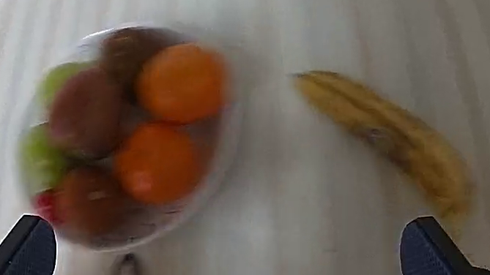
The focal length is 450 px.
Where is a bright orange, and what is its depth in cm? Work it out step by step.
Location: (182, 82)
Opposite edges: (137, 83), (225, 83)
Size in the image = 225 − 137 = 88 px
Real size ≈ 6.5 cm
Distance = focal length × real size ÷ size in the image = 450 × 6.5 ÷ 88 = 33.2 cm
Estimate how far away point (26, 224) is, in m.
0.103
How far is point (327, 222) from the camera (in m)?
0.319
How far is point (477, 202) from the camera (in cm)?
29.4
